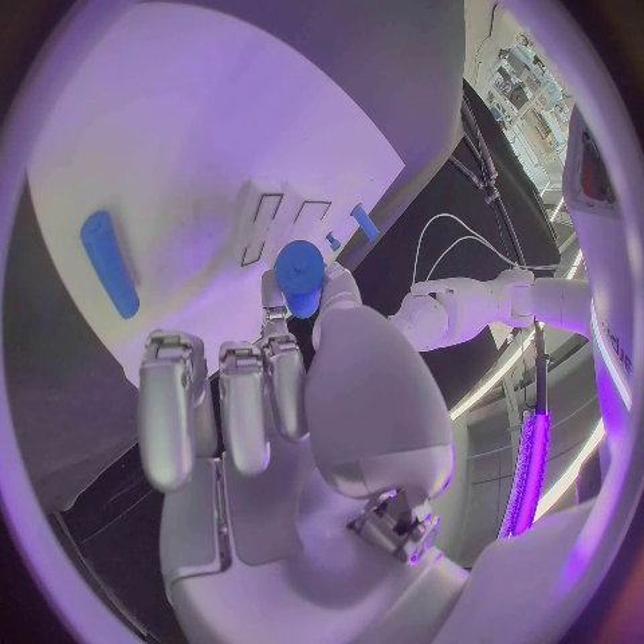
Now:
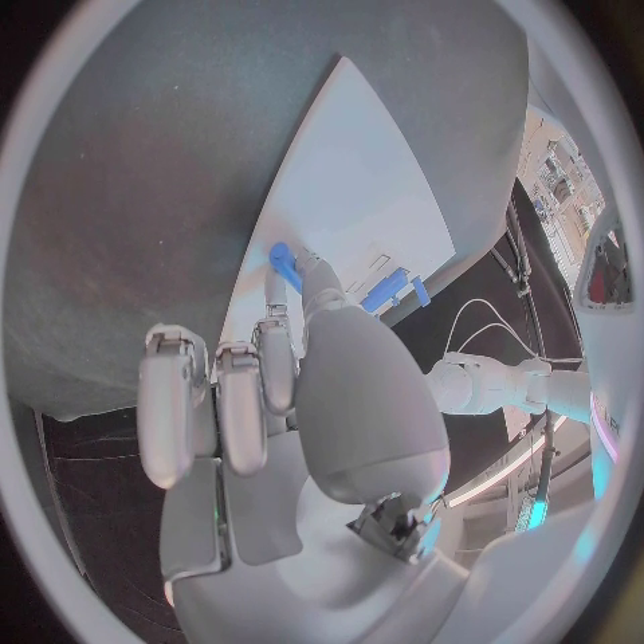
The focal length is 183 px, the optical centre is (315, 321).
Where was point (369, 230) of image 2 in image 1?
[223, 174]
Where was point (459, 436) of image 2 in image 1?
[446, 356]
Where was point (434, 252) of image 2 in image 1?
[370, 171]
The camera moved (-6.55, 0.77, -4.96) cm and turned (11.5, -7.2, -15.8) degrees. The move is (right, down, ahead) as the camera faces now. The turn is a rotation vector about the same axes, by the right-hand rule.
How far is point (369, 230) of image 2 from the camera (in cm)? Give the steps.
Same point in image 1: (223, 174)
Lens distortion: too large to triangulate
Depth by eye ~ 14.1 cm
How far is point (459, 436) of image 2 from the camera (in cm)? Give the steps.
Same point in image 1: (446, 356)
Lens distortion: too large to triangulate
Depth by eye ~ 81.3 cm
